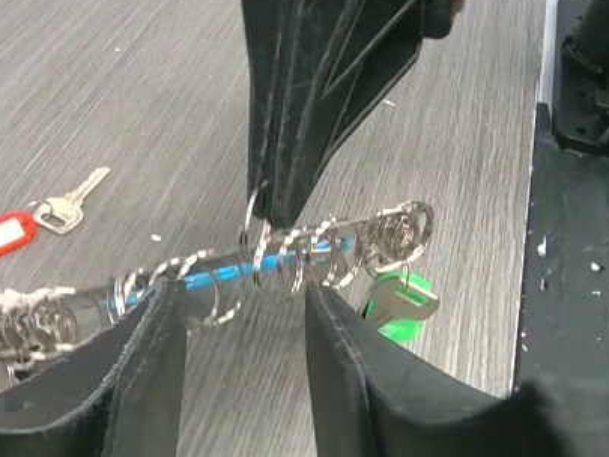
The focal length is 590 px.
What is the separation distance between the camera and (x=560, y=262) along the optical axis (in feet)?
1.088

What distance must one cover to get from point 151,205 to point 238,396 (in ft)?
0.396

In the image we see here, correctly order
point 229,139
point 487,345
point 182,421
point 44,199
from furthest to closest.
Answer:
point 229,139 > point 44,199 > point 487,345 > point 182,421

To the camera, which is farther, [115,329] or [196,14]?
[196,14]

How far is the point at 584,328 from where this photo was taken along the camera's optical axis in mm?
306

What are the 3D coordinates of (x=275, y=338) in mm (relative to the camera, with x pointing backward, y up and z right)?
(-281, -52, -14)

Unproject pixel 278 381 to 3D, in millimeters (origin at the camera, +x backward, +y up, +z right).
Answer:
(-269, -69, -12)

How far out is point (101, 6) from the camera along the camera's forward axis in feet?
1.439

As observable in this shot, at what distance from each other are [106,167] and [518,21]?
34.8 cm

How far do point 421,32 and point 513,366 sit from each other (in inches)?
6.74

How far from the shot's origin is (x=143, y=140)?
355 mm

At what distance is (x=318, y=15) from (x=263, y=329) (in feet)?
0.561

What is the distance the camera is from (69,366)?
0.089 meters

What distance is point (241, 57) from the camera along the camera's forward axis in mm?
416

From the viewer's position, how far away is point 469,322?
30.0cm

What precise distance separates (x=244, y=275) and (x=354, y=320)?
62mm

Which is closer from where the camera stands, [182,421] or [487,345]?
[182,421]

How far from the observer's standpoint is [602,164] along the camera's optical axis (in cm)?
38.3

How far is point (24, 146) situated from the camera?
34.0 centimetres

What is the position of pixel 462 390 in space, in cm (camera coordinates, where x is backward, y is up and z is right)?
(-8.1, -2.2, 2.1)

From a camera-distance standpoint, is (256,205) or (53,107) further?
(53,107)

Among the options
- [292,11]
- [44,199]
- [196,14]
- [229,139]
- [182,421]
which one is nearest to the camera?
[292,11]

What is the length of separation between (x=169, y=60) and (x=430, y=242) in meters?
0.219
